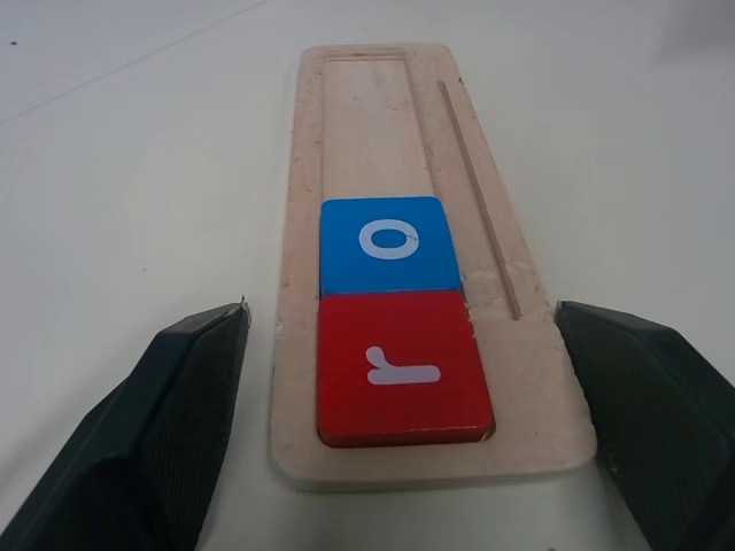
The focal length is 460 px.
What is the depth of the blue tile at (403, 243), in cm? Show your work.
True span ≈ 3.1 cm
Edges: (321, 247), (451, 242)
Apparent span = √((451 − 321)² + (247 − 242)²) = 130 px
Depth = focal length × true span / apparent span = 460 × 3.1 / 130 = 11.0 cm
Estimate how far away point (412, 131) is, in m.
0.148
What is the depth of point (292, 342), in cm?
9.7
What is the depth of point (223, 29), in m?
0.205
